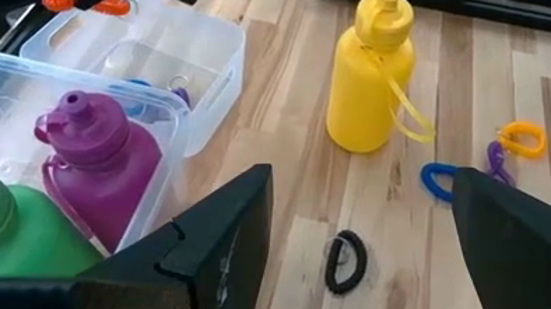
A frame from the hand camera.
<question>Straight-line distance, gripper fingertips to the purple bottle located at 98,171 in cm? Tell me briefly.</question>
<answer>About 24.8 cm.</answer>
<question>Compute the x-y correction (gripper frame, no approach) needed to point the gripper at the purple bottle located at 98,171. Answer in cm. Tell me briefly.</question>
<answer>Move the gripper 15.9 cm left and 8.2 cm down.</answer>
